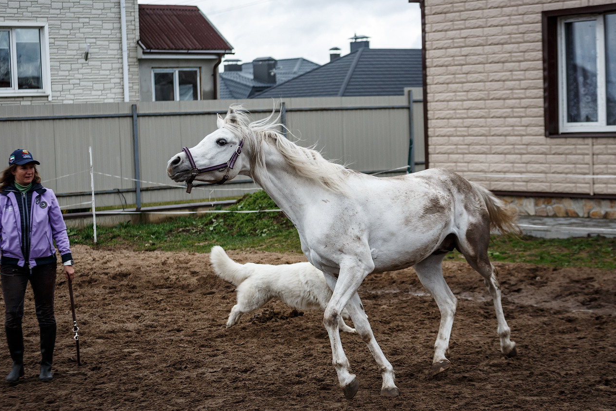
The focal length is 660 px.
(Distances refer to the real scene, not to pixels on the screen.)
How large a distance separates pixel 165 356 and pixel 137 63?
13.8 meters

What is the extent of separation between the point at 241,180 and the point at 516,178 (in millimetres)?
6632

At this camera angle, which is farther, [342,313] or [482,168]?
[482,168]

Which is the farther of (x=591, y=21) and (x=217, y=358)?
(x=591, y=21)

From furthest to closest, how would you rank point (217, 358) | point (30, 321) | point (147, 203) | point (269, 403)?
point (147, 203), point (30, 321), point (217, 358), point (269, 403)

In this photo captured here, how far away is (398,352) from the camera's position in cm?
609

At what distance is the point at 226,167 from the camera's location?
4.92 m

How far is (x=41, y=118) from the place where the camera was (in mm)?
13445

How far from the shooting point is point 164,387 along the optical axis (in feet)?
17.4

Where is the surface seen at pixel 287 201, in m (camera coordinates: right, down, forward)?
(-0.16, -0.03, 5.20)

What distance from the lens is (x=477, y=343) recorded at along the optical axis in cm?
632

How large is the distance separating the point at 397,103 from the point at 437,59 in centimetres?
513

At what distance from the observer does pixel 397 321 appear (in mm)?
7118

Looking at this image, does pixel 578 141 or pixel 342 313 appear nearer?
pixel 342 313

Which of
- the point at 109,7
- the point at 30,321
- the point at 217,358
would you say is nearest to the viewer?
the point at 217,358

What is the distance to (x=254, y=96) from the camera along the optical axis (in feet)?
113

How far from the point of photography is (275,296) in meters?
7.03

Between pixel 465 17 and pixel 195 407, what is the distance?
9.00m

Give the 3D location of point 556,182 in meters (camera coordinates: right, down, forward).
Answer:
(4.14, -0.39, 10.98)

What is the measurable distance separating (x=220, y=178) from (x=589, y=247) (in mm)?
6584

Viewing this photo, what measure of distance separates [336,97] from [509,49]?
5408 millimetres

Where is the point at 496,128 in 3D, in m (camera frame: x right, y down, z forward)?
(3.30, -1.34, 11.50)

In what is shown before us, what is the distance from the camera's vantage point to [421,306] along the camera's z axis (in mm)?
7714
